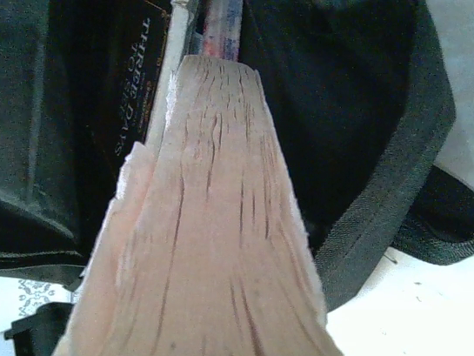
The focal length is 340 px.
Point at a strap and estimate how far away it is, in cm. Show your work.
Position in the image: (439, 232)
Endpoints: (428, 261), (468, 187)
Span in the image = √((468 - 428)² + (261 - 187)²) = 84 px
Real span ≈ 4.3 cm
Depth = focal length × real span / span in the image = 340 × 4.3 / 84 = 17.4 cm
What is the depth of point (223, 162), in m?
0.077
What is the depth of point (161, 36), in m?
0.214
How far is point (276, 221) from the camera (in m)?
0.065
